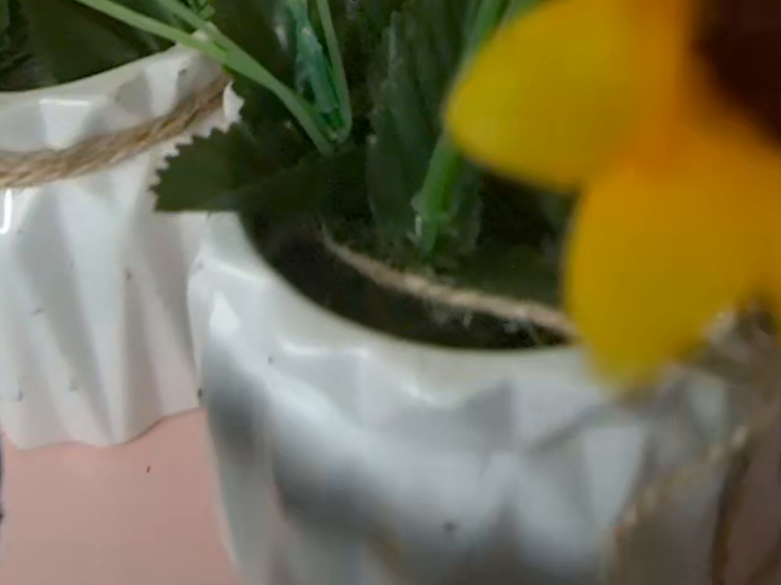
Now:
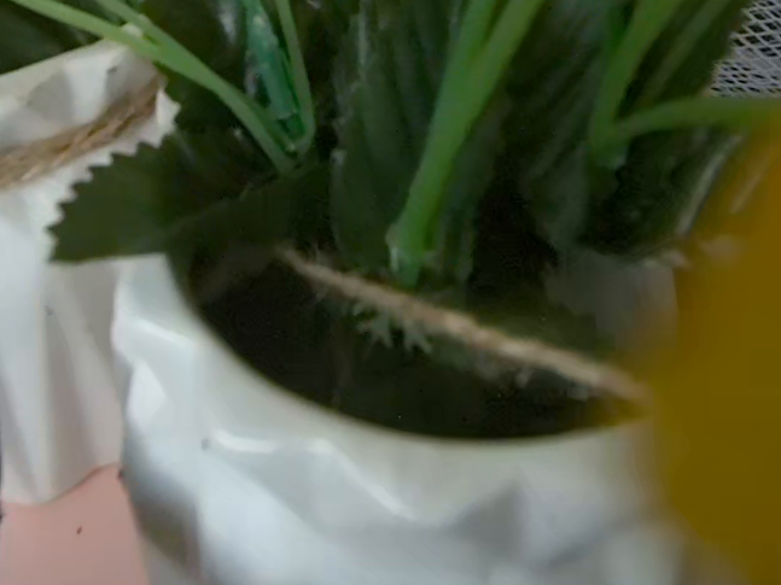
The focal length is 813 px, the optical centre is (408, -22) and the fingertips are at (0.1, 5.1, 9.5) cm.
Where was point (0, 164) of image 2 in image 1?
[92, 149]
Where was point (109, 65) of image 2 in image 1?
[180, 67]
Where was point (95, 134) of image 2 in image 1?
[168, 126]
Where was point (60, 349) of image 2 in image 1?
[136, 306]
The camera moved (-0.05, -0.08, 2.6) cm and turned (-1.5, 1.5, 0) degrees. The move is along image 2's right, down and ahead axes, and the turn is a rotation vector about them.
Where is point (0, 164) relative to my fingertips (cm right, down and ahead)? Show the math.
Same point in image 1: (92, 149)
Lens distortion: small
Corrected for the turn = (92, 149) rotated by (1.5, -1.5, 0) degrees = (69, 129)
Shift in x = 69 − 0 = 69 px
Pixels from centre = 69 − 408 = -339 px
Depth = (focal length × move right − pixels from centre × move ahead) / shift = (813 × (-0.05) − (-339) × 2.6) / 69 = (-40.65 − (-881.4)) / 69 = 840.75 / 69 = 12.2 cm
Right of the camera ≈ -6.1 cm
Down from the camera ≈ 2.6 cm
Offset = (right, down, depth) − fingertips = (-6.1, 2.6, 12.2) − (0.1, 5.1, 9.5) = (-6.2, -2.5, 2.7) cm
Would the fingertips close on that exact spot? no
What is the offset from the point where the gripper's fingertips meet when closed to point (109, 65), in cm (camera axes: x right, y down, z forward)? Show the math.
Same point in image 1: (180, 67)
Lens distortion: small
Corrected for the turn = (180, 67) rotated by (1.5, -1.5, 0) degrees = (157, 46)
Shift in x = 157 − 109 = 48 px
Pixels from centre = 157 − 408 = -251 px
Depth = (focal length × move right − pixels from centre × move ahead) / shift = (813 × (-0.05) − (-251) × 2.6) / 48 = (-40.65 − (-652.6)) / 48 = 611.95 / 48 = 12.7 cm
Right of the camera = (x − centre x) × depth / focal length = (109 − 408) × 12.7 / 813 = -4.7 cm
Down from the camera = (y − centre y) × depth / focal length = (65 − (-22)) × 12.7 / 813 = 1.4 cm
Offset = (right, down, depth) − fingertips = (-4.7, 1.4, 12.7) − (0.1, 5.1, 9.5) = (-4.8, -3.7, 3.2) cm
Would the fingertips close on that exact spot? no
